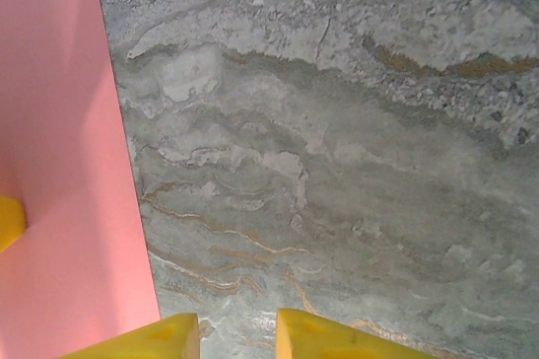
Measure the gap from the fingertips to the pink sheet near (19, 54).
A) 31 cm B) 15 cm
Answer: B
